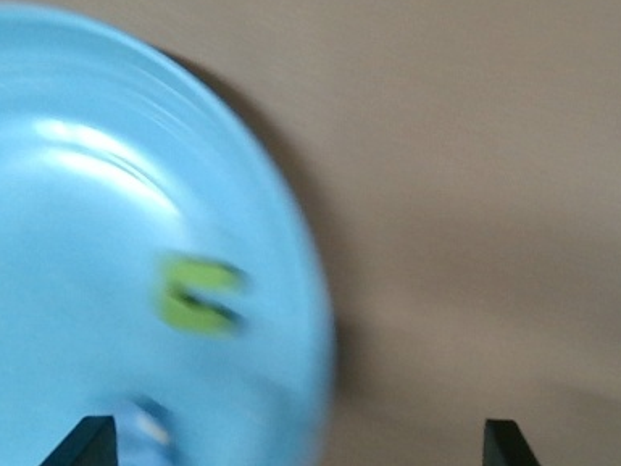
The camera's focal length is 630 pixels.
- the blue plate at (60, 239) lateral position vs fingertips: left by 8.3cm
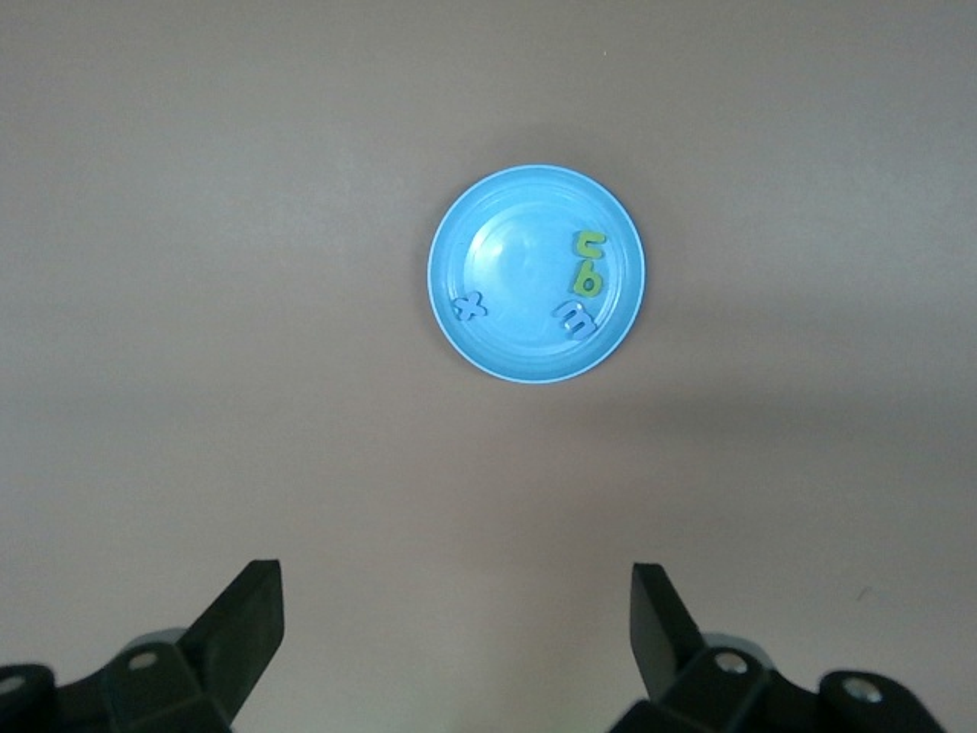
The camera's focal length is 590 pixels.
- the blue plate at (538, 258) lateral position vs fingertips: right by 5.2cm
